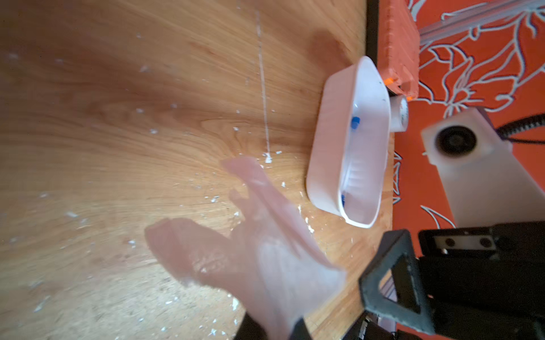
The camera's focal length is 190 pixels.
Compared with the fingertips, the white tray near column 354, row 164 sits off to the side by 16.3 cm right.
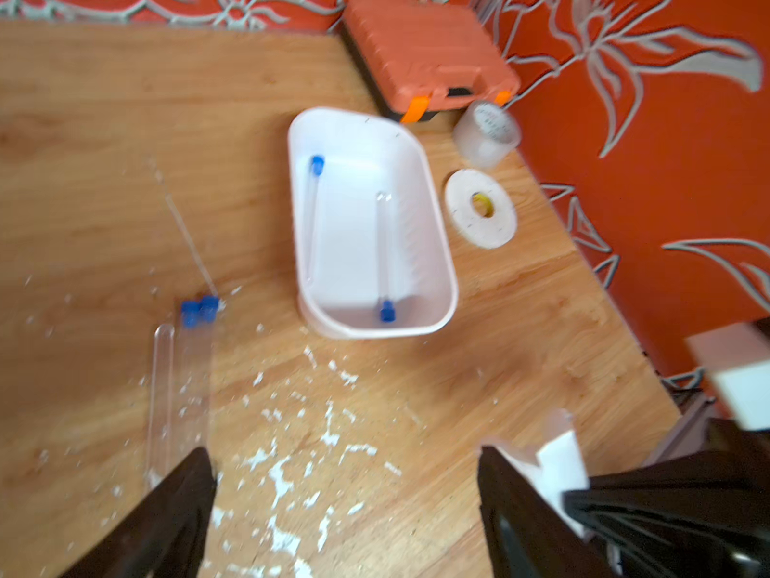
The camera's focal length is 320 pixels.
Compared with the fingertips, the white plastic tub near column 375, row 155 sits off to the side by 3.8 cm right.
